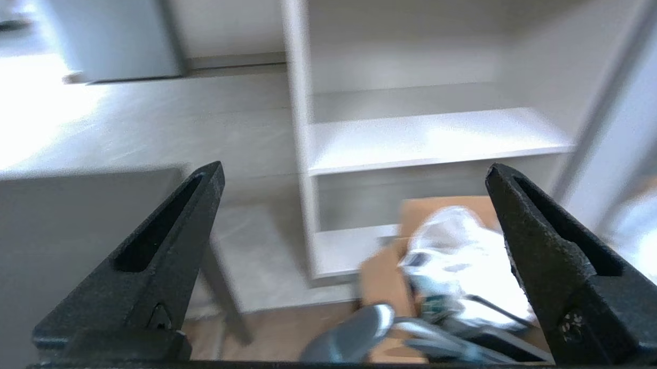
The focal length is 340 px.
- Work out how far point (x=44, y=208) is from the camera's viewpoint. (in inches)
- 16.2 inches
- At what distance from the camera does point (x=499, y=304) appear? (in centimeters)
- 64.9 centimeters
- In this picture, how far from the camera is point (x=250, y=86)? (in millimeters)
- 2049 millimeters
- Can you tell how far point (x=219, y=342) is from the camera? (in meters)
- 0.867 meters
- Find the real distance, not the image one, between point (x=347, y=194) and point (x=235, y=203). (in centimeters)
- 43.1 centimeters
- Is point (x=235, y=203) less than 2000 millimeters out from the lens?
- yep
